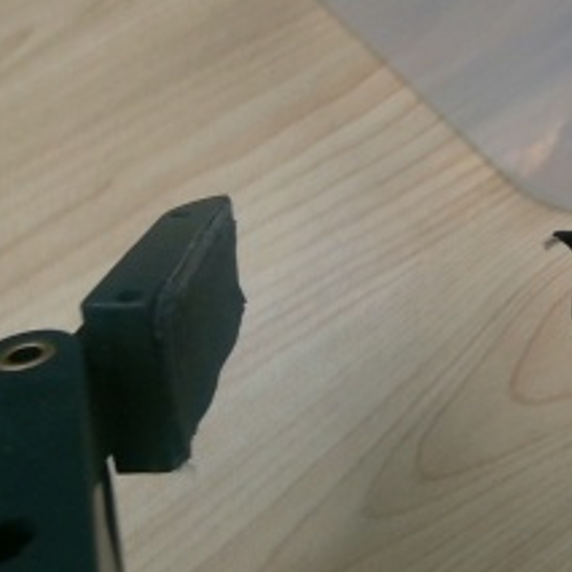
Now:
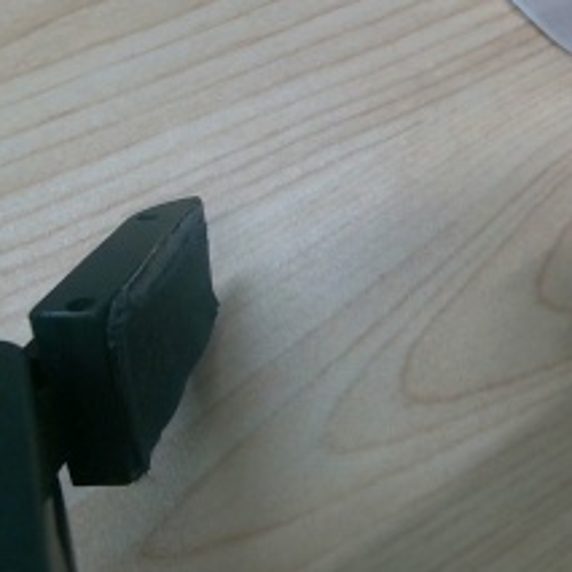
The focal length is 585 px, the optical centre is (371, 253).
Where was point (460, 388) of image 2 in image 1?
[458, 467]
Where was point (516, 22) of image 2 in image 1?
[489, 173]
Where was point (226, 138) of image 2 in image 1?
[280, 286]
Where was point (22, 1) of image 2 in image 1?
[124, 188]
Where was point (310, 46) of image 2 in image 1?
[335, 207]
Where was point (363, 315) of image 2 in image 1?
[387, 416]
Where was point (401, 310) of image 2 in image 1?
[413, 410]
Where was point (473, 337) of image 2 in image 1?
[466, 428]
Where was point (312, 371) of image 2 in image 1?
[353, 461]
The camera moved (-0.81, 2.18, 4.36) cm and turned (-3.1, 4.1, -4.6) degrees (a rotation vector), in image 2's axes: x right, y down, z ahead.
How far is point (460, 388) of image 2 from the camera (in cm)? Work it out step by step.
In image 1: (458, 467)
Lens distortion: small
With the camera's turn undone = (458, 467) rotated by (3.1, -4.1, 4.6) degrees = (399, 435)
Parallax in x = 399 − 460 = -61 px
Pixels from centre = 399 − 371 = 28 px
Depth = (focal length × move right − pixels from centre × move ahead) / parallax = (585 × (-0.81) − 28 × 4.36) / (-61) = (-473.85 − 122.08) / (-61) = -595.93 / (-61) = 9.8 cm
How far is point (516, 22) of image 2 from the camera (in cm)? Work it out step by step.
In image 1: (489, 173)
Lens distortion: small
With the camera's turn undone = (489, 173) rotated by (3.1, -4.1, 4.6) degrees = (454, 150)
Parallax in y = 150 − 22 = 128 px
Pixels from centre = 150 − 253 = -103 px
Depth = (focal length × move down − pixels from centre × move ahead) / parallax = (585 × 2.18 − (-103) × 4.36) / 128 = (1275.3 − (-449.08)) / 128 = 1724.38 / 128 = 13.5 cm
